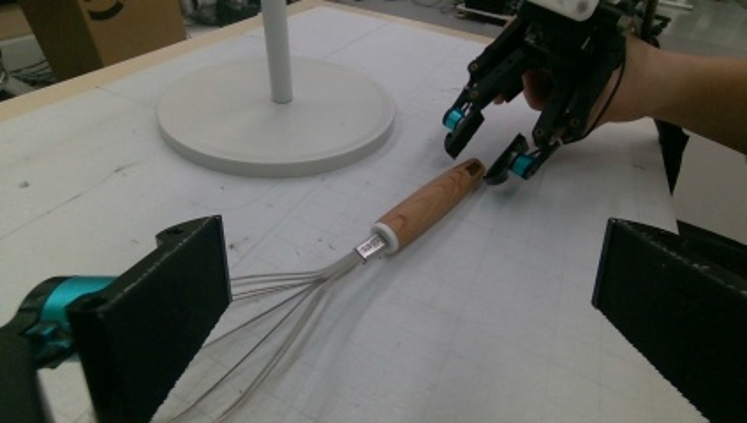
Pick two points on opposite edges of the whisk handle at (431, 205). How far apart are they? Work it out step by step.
Physical size ≈ 2.3 cm
Opposite edges: (419, 189), (441, 217)
Size in pixels = √((441 − 419)² + (217 − 189)²) = 36 px
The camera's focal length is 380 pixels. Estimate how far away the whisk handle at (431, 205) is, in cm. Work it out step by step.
Distance from the camera = focal length × physical size ÷ size in pixels = 380 × 2.3 ÷ 36 = 24.3 cm
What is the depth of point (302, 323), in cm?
19.5
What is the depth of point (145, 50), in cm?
162.0
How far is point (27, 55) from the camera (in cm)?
180.4
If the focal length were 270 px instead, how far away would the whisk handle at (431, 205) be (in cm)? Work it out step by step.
Distance from the camera = focal length × physical size ÷ size in pixels = 270 × 2.3 ÷ 36 = 17.2 cm
